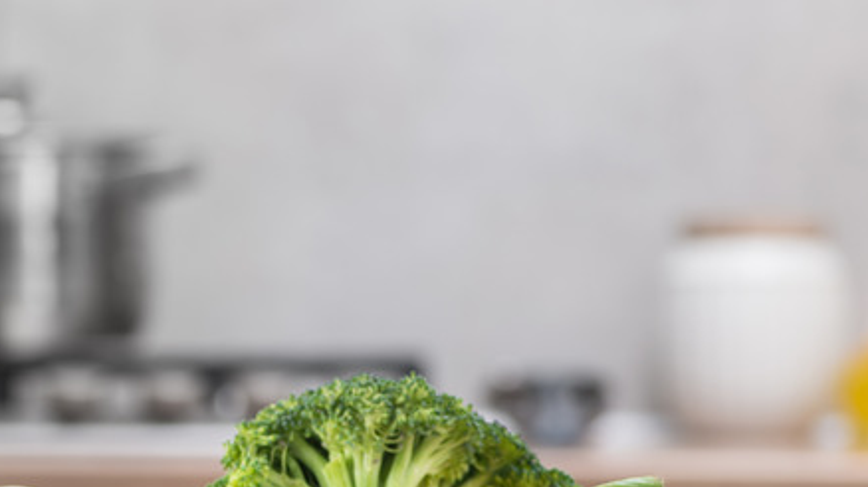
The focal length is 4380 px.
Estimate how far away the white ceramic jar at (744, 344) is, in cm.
298.4
